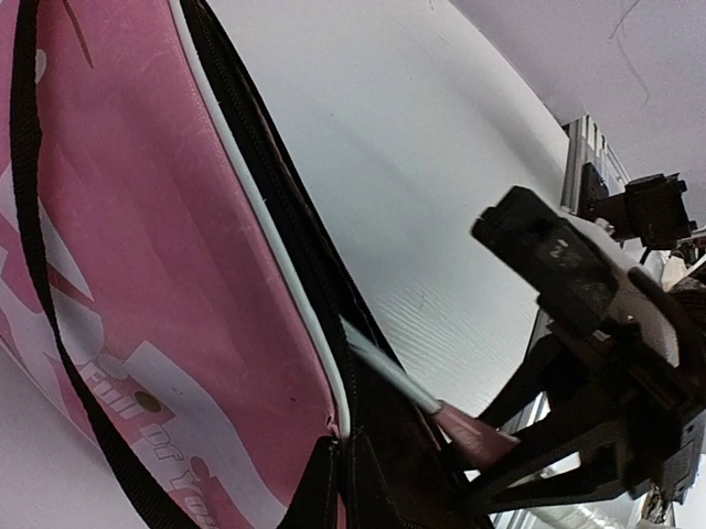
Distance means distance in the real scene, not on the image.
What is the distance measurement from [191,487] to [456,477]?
0.133m

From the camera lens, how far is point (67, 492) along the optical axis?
0.497ft

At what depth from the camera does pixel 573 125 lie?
1.643 ft

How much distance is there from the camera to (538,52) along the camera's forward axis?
0.438 meters

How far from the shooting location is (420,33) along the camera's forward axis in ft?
1.183

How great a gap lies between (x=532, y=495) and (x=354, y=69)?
332mm

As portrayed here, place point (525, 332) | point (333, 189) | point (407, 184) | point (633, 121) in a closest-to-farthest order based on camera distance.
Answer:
point (333, 189) < point (407, 184) < point (525, 332) < point (633, 121)

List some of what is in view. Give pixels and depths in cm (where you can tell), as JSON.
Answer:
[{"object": "black strap", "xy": [24, 198], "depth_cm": 14.8}, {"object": "open pink bag", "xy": [132, 220]}]

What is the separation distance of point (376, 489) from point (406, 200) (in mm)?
259

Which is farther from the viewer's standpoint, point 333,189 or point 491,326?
point 491,326

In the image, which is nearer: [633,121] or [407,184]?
[407,184]

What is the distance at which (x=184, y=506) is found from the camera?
0.160 metres

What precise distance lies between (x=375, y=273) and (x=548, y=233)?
0.181m

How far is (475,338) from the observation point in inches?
12.43

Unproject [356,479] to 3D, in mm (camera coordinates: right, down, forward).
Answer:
(3, 47, 70)

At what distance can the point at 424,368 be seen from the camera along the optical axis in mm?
283

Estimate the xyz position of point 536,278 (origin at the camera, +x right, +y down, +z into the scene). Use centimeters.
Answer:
(5.9, 0.6, 10.4)

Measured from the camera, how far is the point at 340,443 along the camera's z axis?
0.086 m
